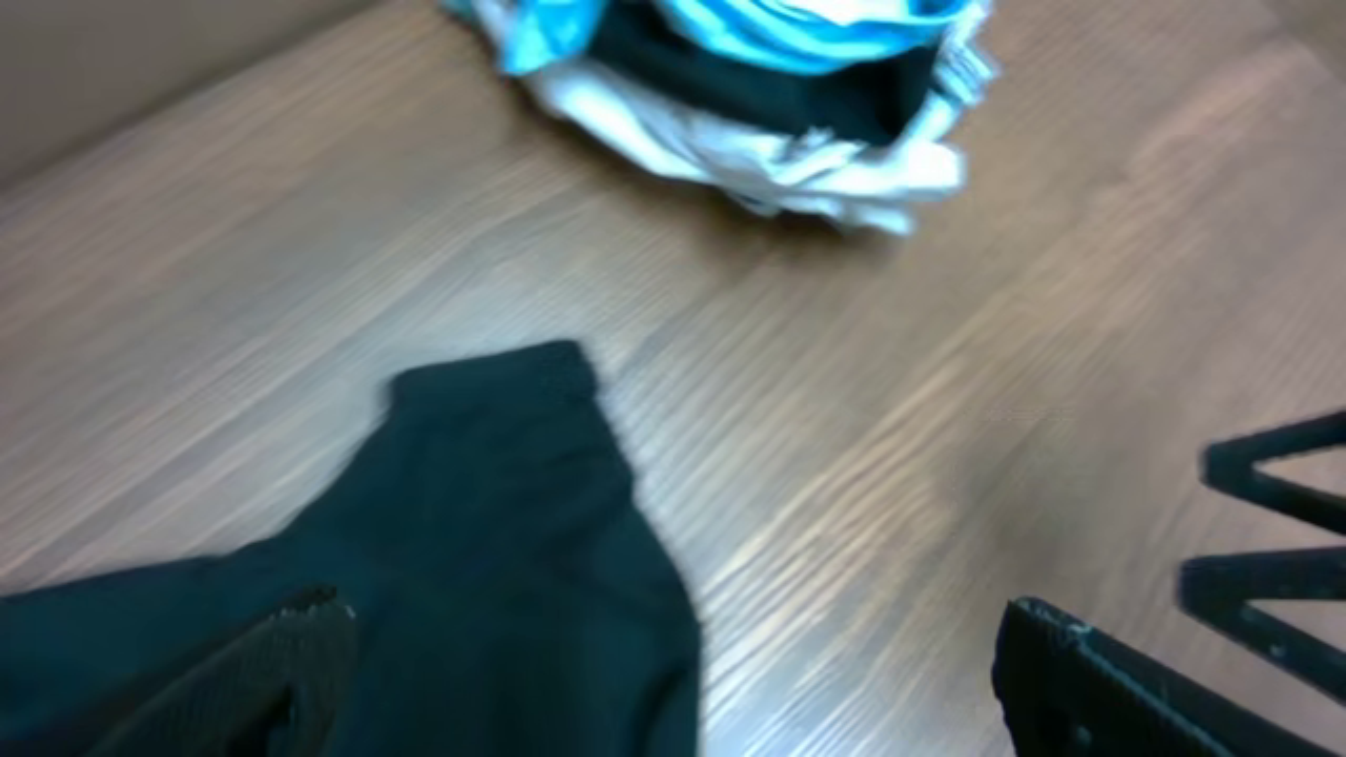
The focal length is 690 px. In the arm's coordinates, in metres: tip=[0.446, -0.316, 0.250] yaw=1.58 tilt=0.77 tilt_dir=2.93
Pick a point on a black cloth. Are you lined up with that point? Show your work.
Black cloth: pixel (478, 543)
Going straight down, the gripper lands at: (563, 595)
Offset right in the image ≈ -0.041 m
Offset up in the image ≈ 0.023 m
Image right, in the arm's axes = (cos(yaw), sin(yaw)) = (cos(1.58), sin(1.58)) = (-0.009, 1.000)
Image up, in the arm's axes = (-sin(yaw), cos(yaw)) = (-1.000, -0.009)
Move = offset right × image right + offset up × image up = -0.041 × (-0.009, 1.000) + 0.023 × (-1.000, -0.009) = (-0.023, -0.041) m
New position = tip + move = (0.446, -0.316) + (-0.023, -0.041) = (0.423, -0.357) m
Distance to move = √((-0.023)² + (-0.041)²) = 0.047 m
Lined up (within 0.02 m)? 0.047 ≥ 0.02, so no
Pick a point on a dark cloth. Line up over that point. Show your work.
Dark cloth: pixel (863, 101)
Going straight down, the gripper lands at: (563, 595)
Offset right in the image ≈ 0.126 m
Offset up in the image ≈ 0.229 m
Image right, in the arm's axes = (cos(yaw), sin(yaw)) = (cos(1.58), sin(1.58)) = (-0.009, 1.000)
Image up, in the arm's axes = (-sin(yaw), cos(yaw)) = (-1.000, -0.009)
Move = offset right × image right + offset up × image up = 0.126 × (-0.009, 1.000) + 0.229 × (-1.000, -0.009) = (-0.230, 0.124) m
New position = tip + move = (0.446, -0.316) + (-0.230, 0.124) = (0.216, -0.192) m
Distance to move = √((-0.230)² + 0.124²) = 0.261 m
Already lined up (within 0.02 m)? 0.261 ≥ 0.02, so no
